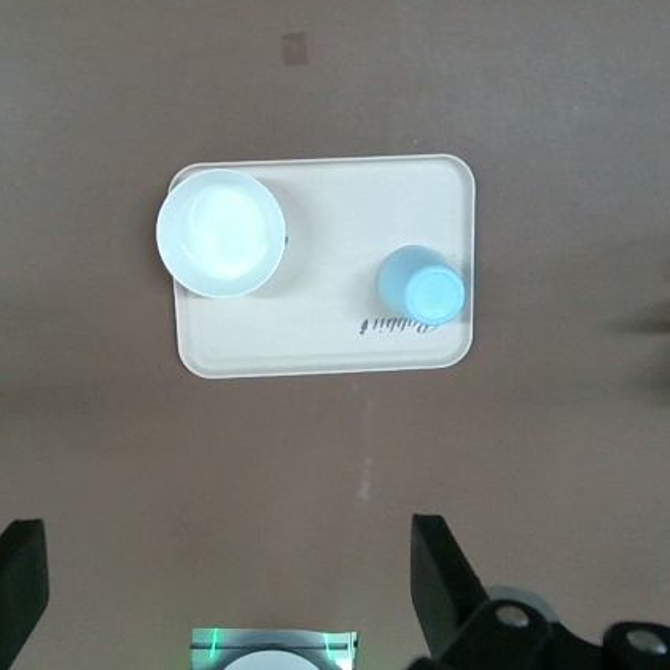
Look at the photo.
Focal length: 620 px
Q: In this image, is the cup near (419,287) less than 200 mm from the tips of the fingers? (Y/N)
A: N
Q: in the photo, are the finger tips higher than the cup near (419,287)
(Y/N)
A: N
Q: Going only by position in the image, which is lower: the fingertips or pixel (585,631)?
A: pixel (585,631)
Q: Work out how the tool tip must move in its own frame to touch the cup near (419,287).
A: 142 mm right, 35 mm up and 390 mm forward
